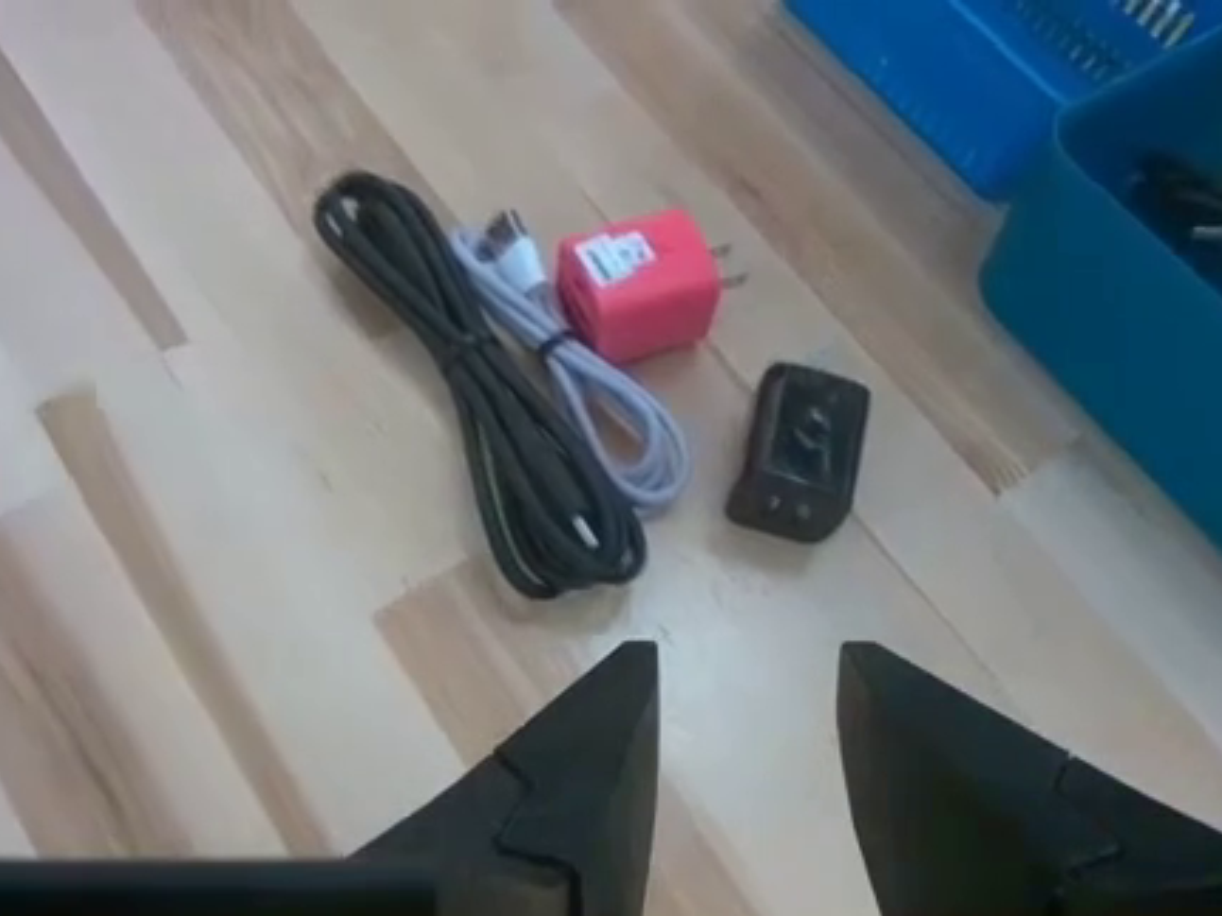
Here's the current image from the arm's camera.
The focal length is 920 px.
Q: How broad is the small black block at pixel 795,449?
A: Approx. 3.0 cm.
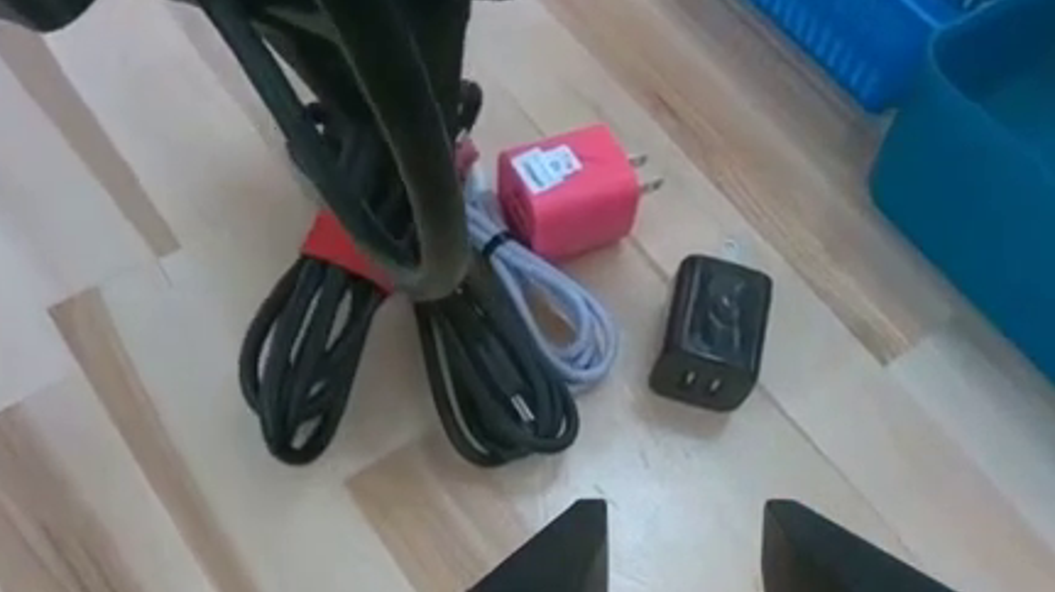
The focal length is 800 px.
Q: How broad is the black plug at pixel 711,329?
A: Approx. 3.1 cm.
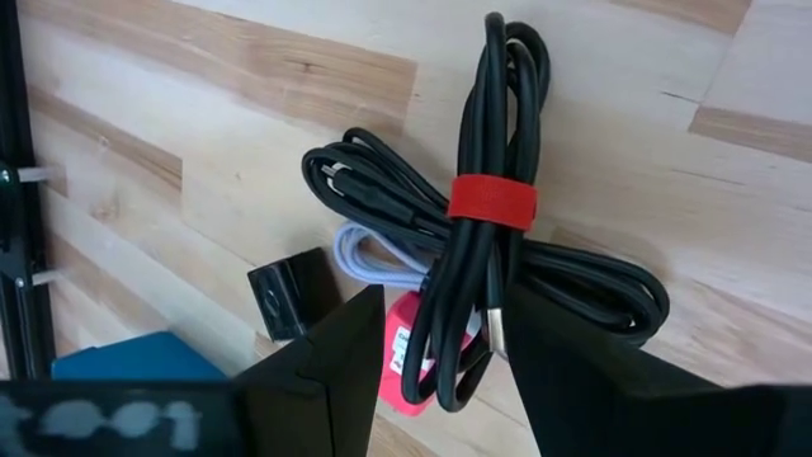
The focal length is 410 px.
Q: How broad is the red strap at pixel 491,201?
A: Approx. 1.4 cm.
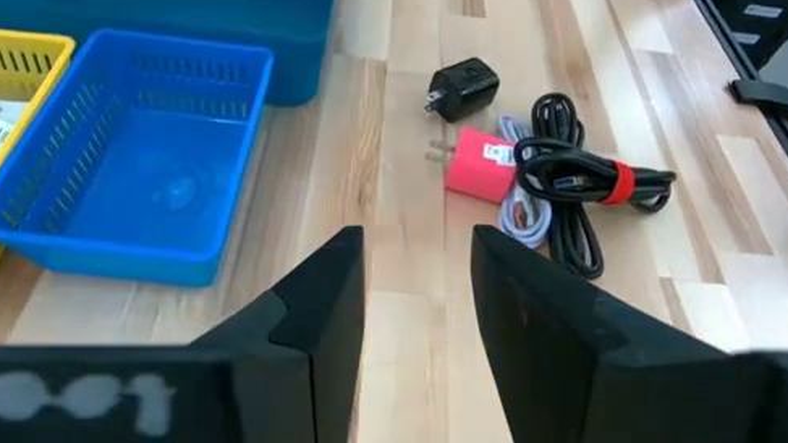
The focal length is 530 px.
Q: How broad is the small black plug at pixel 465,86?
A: Approx. 5.6 cm.
